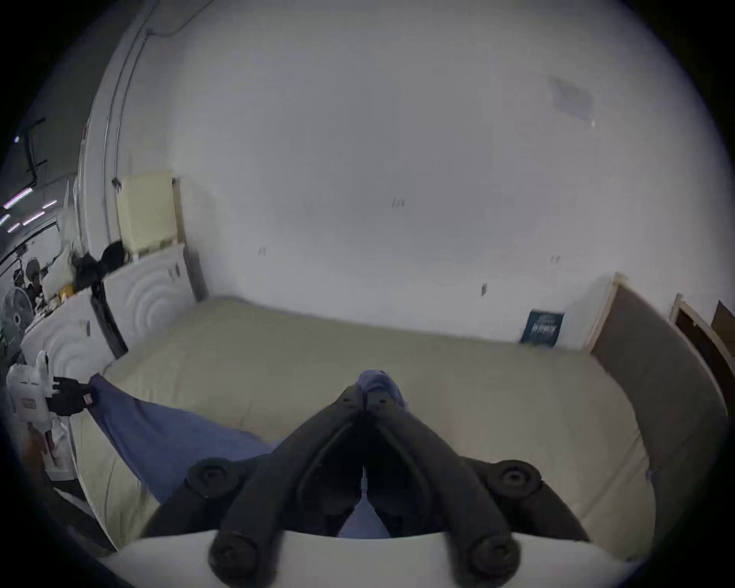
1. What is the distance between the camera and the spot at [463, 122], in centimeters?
Roughly 52.4 cm.
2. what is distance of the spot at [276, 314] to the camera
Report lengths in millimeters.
It's 966 mm away.
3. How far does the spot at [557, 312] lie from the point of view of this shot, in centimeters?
67.0 cm from the camera.
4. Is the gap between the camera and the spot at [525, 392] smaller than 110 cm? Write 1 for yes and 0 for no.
1
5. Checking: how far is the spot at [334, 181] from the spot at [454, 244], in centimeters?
I'd say 49.5 cm.
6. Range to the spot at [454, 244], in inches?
Roughly 28.0 in.
